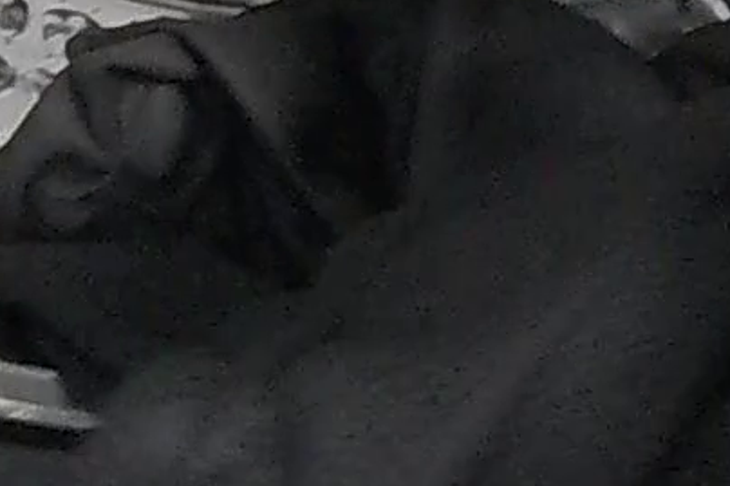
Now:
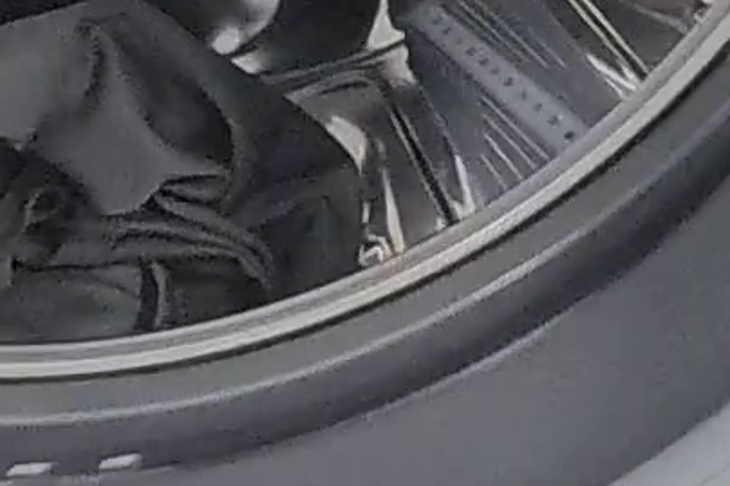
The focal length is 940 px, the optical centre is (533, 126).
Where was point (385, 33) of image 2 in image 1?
out of view
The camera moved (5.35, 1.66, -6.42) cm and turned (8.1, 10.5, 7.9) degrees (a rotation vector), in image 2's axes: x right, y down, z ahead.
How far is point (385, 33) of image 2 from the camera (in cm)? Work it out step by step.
In image 1: out of view, so can't triangulate
Depth ≈ 41.9 cm
